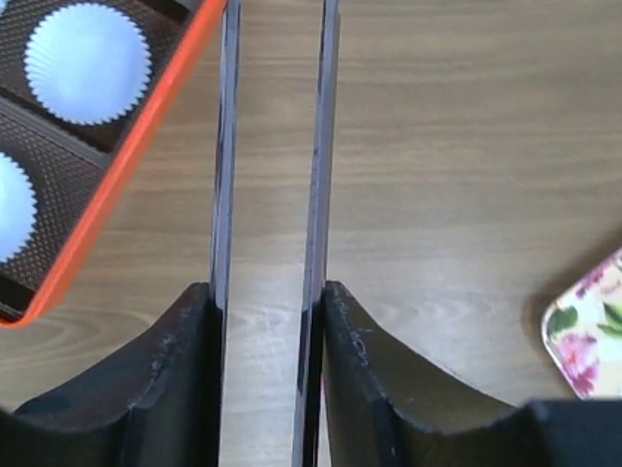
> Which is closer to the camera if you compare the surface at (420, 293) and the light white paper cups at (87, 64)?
The light white paper cups at (87, 64).
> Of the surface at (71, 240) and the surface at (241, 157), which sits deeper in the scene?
The surface at (241, 157).
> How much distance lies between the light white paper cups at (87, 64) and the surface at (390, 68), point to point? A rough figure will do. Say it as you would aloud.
Nineteen centimetres.
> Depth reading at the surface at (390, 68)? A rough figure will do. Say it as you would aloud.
Thirty-eight centimetres.
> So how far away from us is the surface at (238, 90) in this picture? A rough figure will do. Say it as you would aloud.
Thirty-seven centimetres.
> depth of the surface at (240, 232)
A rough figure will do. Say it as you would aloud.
Thirty-eight centimetres.
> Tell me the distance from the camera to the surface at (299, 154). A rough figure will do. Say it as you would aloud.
Thirty-eight centimetres.
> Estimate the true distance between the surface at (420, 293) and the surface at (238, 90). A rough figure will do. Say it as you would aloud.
Eighteen centimetres.
